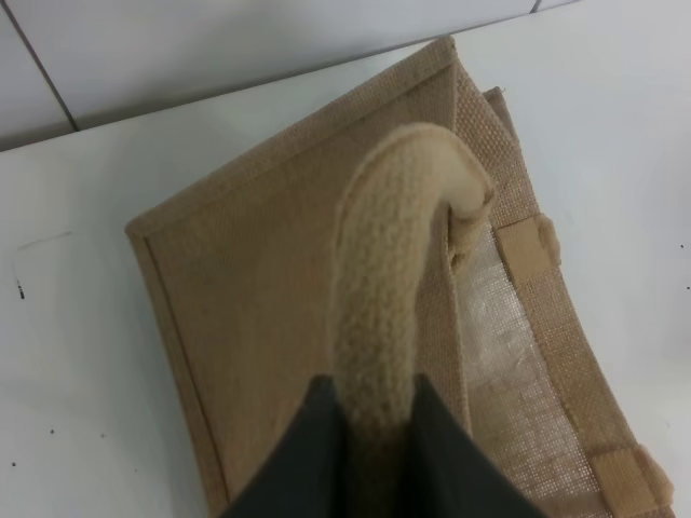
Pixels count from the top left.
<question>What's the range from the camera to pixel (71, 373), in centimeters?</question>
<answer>approx. 37.7 centimeters</answer>
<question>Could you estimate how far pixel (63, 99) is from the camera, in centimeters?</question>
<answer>approx. 41.1 centimeters</answer>
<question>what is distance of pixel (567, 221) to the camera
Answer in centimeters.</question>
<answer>approx. 41.1 centimeters</answer>
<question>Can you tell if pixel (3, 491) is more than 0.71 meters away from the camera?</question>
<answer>no</answer>
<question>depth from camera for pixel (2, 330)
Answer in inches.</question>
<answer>approx. 15.0 inches</answer>
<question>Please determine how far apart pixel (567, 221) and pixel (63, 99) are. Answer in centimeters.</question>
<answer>approx. 32.3 centimeters</answer>
